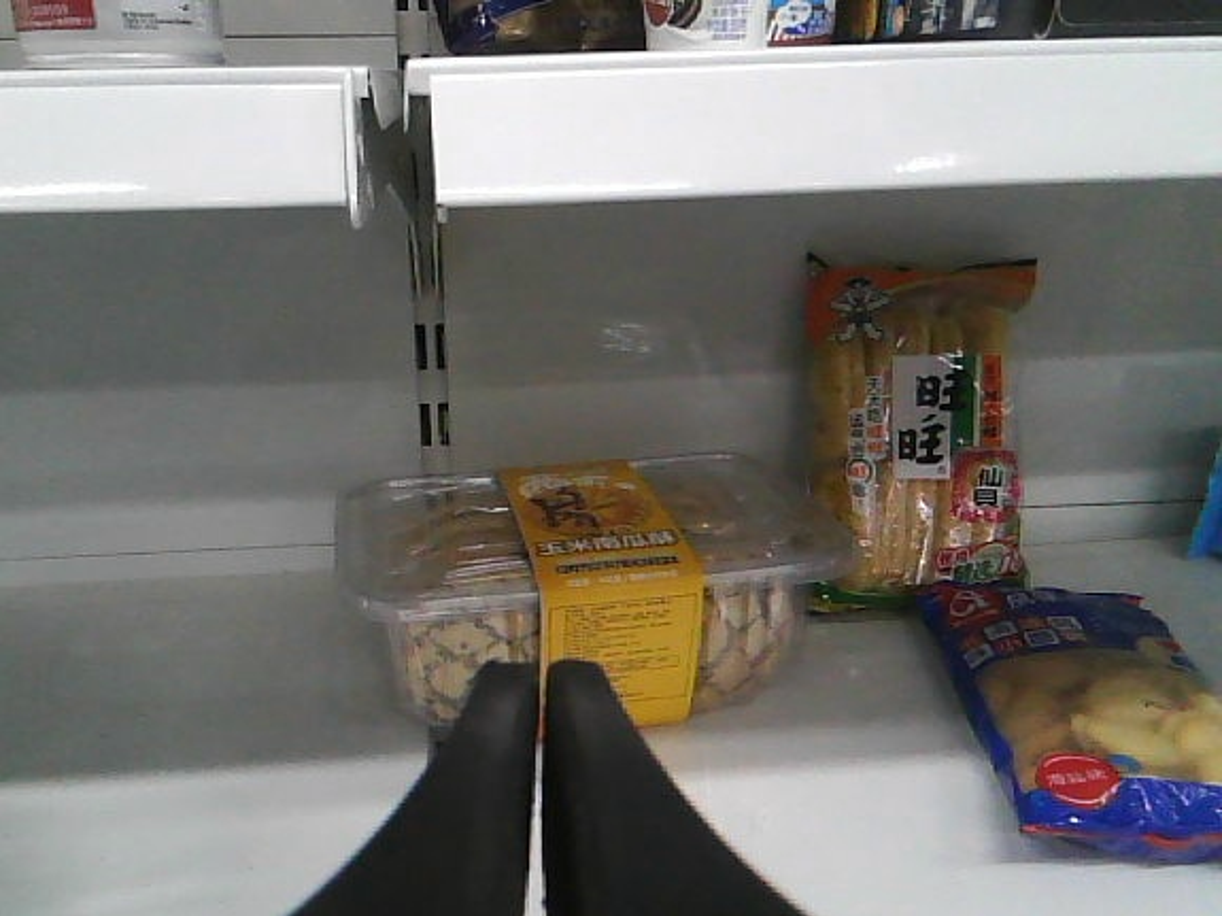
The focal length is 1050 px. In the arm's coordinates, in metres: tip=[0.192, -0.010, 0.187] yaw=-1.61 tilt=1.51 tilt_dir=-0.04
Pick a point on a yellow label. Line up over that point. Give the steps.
Yellow label: at (596, 585)
Spot straight below the gripper: below the image
Error right in the image ~ 0.023 m
Error up in the image ~ 0.300 m
Image right, in the arm's axes = (cos(yaw), sin(yaw)) = (cos(-1.61), sin(-1.61)) = (-0.039, -0.999)
Image up, in the arm's axes = (-sin(yaw), cos(yaw)) = (0.999, -0.039)
Move = error right * image right + error up * image up = 0.023 * (-0.039, -0.999) + 0.300 * (0.999, -0.039) = (0.299, -0.035) m
New position = tip + move = (0.192, -0.010) + (0.299, -0.035) = (0.491, -0.045) m
Length of the move = sqrt(0.299**2 + (-0.035)**2) = 0.301 m
Lined up before the move (within 0.02 m)? 0.301 >= 0.02, so no
